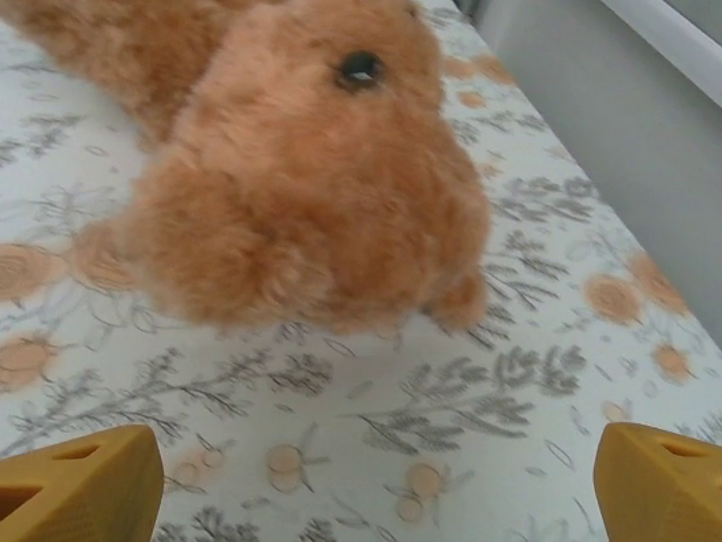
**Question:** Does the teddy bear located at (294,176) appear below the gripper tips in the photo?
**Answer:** No.

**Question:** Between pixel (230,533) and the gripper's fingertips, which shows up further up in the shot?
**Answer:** In the shot, the gripper's fingertips appear further up.

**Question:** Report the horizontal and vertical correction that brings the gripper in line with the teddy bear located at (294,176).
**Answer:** That's 23mm to the left and 26mm up.

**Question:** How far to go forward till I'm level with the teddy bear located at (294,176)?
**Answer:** 73mm along the approach axis.

